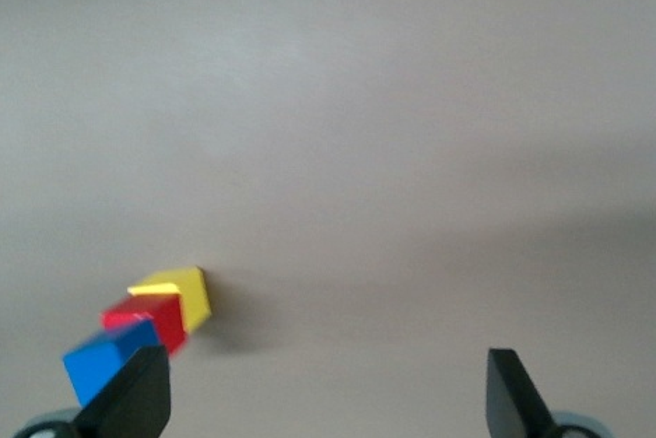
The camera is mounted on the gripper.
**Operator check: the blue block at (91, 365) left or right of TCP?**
Left

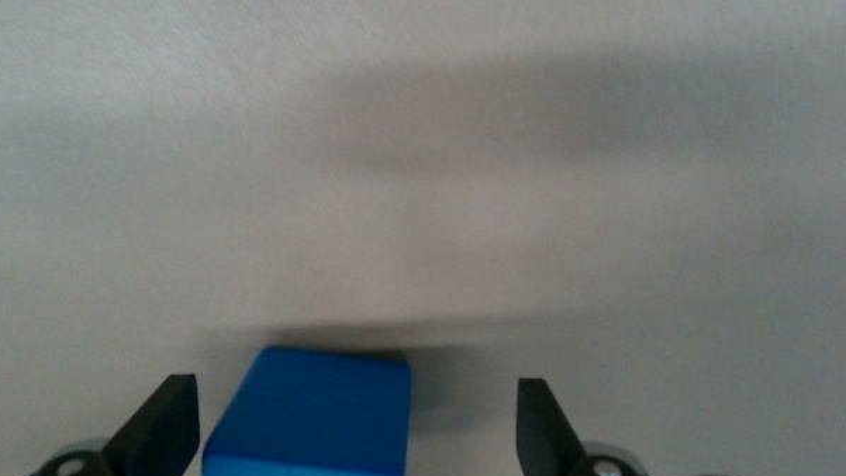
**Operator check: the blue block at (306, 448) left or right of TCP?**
Left

